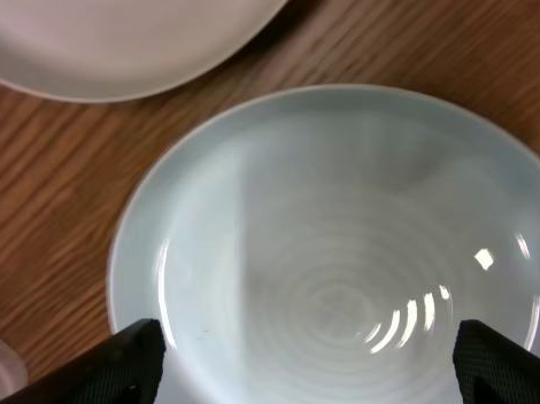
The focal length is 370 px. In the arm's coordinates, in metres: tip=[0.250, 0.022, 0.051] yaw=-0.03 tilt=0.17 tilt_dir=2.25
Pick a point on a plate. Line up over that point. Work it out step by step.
Plate: at (348, 219)
Where the gripper would land: (321, 245)
Gap right in the image: about 0.011 m
Gap up in the image: about 0.011 m
Image right, in the arm's axes = (cos(yaw), sin(yaw)) = (cos(-0.03), sin(-0.03)) = (1.000, -0.030)
Image up, in the arm's axes = (-sin(yaw), cos(yaw)) = (0.030, 1.000)
Move = gap right * image right + gap up * image up = 0.011 * (1.000, -0.030) + 0.011 * (0.030, 1.000) = (0.011, 0.011) m
New position = tip + move = (0.250, 0.022) + (0.011, 0.011) = (0.261, 0.033) m
Length of the move = sqrt(0.011^2 + 0.011^2) = 0.016 m
Lined up before the move (within 0.02 m)? 0.016 < 0.02, so yes
